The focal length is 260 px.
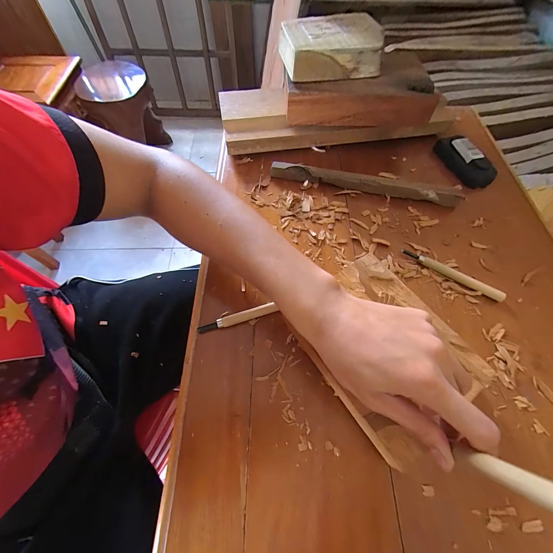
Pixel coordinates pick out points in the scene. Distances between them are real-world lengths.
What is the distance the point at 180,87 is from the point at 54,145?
7.295ft

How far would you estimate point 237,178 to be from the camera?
0.428 m

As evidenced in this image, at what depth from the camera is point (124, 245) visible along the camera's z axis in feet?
4.093

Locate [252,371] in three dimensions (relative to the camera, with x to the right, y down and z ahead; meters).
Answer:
(-0.026, 0.104, 0.284)

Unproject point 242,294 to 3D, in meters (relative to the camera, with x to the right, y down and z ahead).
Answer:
(-0.043, 0.023, 0.329)

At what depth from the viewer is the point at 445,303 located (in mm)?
324

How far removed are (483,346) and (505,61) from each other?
104.6 centimetres

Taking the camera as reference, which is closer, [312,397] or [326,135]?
[312,397]

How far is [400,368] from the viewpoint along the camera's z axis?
6.84 inches

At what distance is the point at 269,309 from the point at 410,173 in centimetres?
33.9

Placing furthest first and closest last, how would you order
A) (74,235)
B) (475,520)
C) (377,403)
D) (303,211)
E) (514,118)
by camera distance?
(74,235), (514,118), (303,211), (475,520), (377,403)

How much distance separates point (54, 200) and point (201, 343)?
18.9 centimetres

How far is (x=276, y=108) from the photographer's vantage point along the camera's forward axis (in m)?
0.433

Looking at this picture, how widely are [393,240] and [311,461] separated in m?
0.290

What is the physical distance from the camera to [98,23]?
5.541ft

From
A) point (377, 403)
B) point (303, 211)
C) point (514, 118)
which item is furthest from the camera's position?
point (514, 118)

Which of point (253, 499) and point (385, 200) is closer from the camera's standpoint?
point (253, 499)

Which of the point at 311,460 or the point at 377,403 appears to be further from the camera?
the point at 311,460

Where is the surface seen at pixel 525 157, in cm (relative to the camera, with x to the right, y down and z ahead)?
(63.5, -30.4, 66.4)

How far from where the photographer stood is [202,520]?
0.225 metres

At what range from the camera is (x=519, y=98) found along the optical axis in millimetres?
739

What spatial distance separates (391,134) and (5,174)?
506mm

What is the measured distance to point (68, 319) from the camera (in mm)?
393
